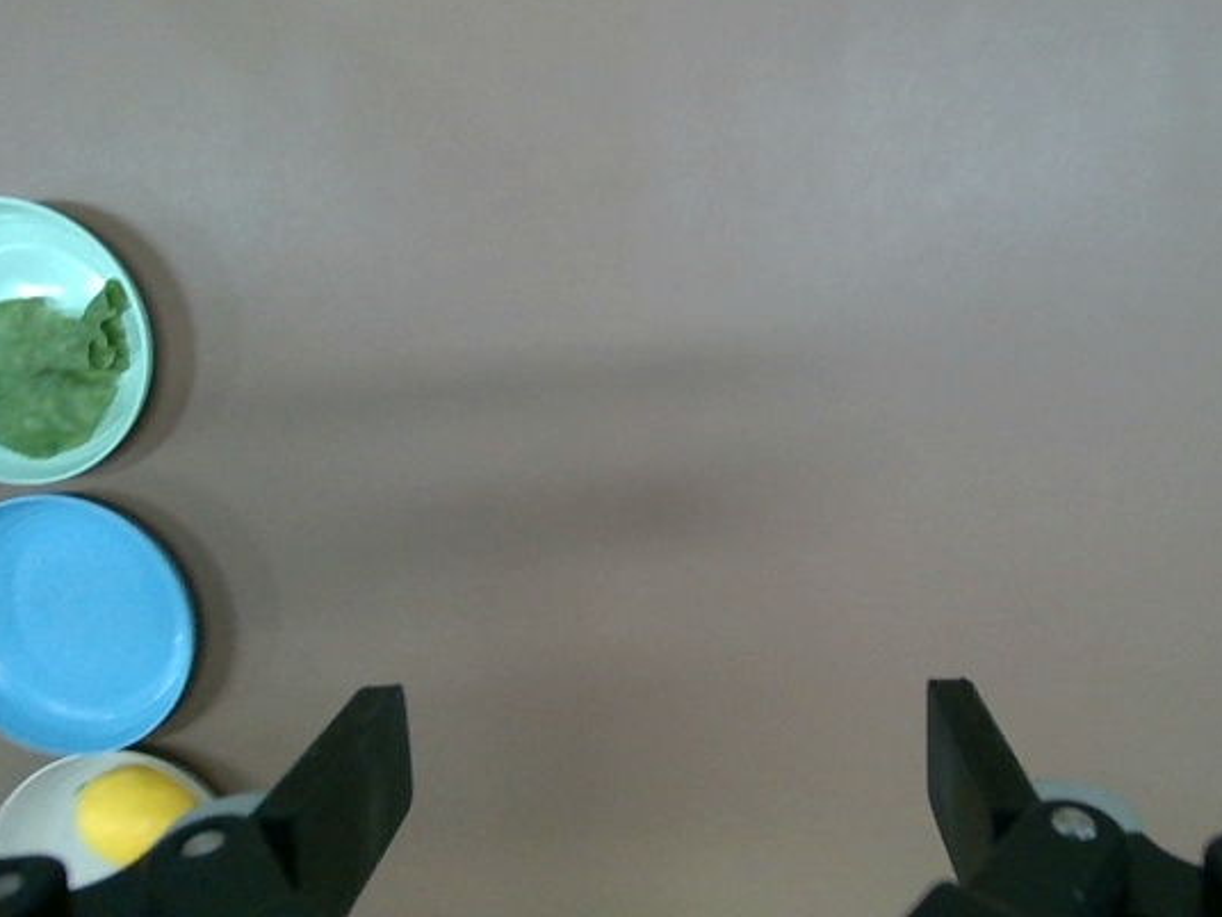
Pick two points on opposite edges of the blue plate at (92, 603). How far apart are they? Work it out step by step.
Real size: about 18.6 cm
Edges: (94, 505), (94, 751)
Size in the image = 751 - 505 = 246 px
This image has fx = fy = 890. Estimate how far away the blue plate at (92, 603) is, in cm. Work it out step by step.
Depth = focal length * real size / size in the image = 890 * 18.6 / 246 = 67.3 cm
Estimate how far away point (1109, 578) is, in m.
0.582
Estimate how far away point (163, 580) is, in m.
0.639
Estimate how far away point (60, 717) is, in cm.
65.7
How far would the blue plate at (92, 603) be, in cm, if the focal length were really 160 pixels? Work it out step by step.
Depth = focal length * real size / size in the image = 160 * 18.6 / 246 = 12.1 cm
